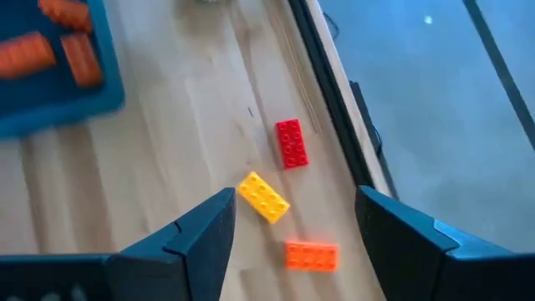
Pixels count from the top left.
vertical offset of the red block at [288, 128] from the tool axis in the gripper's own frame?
It's 43 mm down in the gripper's frame.

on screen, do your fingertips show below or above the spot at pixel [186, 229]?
In the picture, the fingertips are above the spot at pixel [186, 229].

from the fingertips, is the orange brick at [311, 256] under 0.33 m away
Yes

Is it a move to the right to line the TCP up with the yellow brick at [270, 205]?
No

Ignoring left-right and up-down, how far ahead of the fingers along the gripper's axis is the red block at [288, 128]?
It's 255 mm.

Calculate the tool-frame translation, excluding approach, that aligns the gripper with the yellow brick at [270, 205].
You'd move 15 mm left and 127 mm down.

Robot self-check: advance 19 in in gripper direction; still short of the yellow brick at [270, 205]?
No

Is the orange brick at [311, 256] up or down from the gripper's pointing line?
Move down.

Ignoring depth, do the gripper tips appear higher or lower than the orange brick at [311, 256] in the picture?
The gripper tips are higher in the picture.

